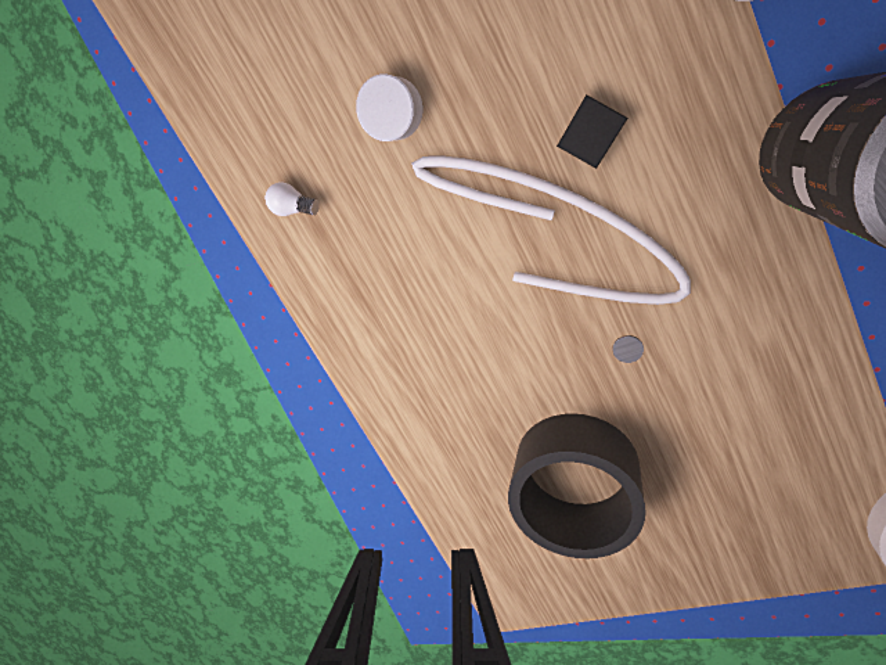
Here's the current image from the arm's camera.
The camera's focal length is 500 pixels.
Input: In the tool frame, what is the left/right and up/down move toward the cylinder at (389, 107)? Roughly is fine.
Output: left 3 cm, up 11 cm
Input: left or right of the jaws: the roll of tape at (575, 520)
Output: right
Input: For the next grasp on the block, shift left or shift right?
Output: right
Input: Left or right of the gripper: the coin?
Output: right
